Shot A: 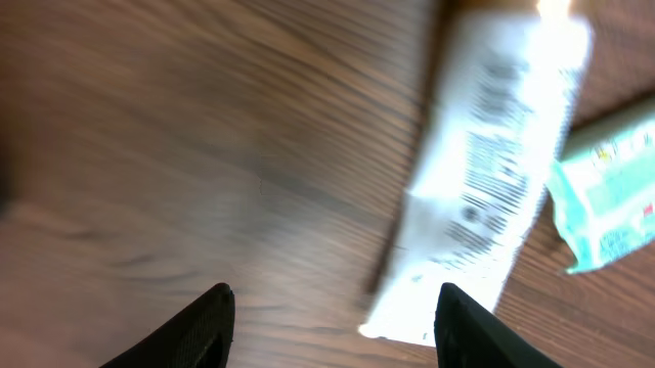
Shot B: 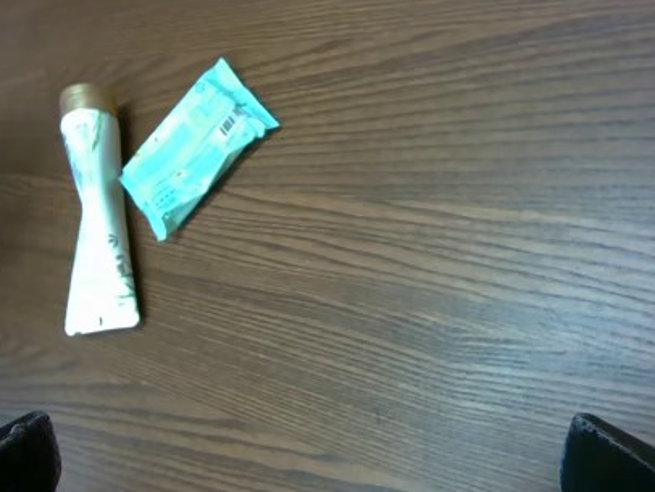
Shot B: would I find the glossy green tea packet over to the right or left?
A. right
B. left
B
